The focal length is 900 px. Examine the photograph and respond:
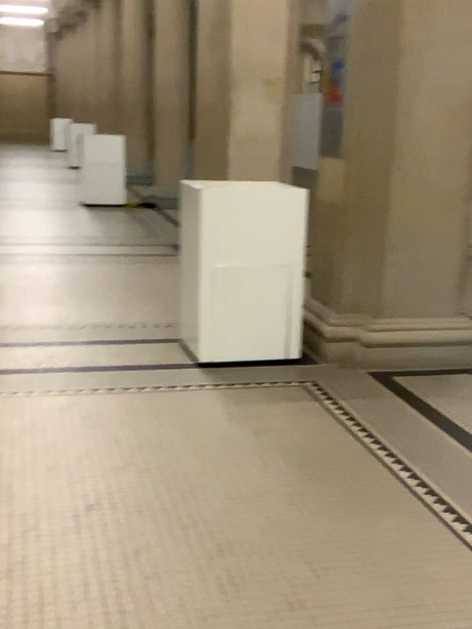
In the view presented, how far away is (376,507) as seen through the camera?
10.8 ft

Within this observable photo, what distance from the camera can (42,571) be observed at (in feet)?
9.07

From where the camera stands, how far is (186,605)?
2.59 metres

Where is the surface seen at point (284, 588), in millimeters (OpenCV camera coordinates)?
(145, 833, 2701)

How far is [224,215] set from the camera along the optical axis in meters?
4.97

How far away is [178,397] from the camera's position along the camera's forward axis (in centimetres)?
451

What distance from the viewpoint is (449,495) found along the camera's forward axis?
3.42 m

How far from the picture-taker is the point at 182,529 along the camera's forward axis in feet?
10.1

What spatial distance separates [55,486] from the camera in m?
3.40

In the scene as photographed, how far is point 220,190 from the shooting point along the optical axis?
5.01 metres
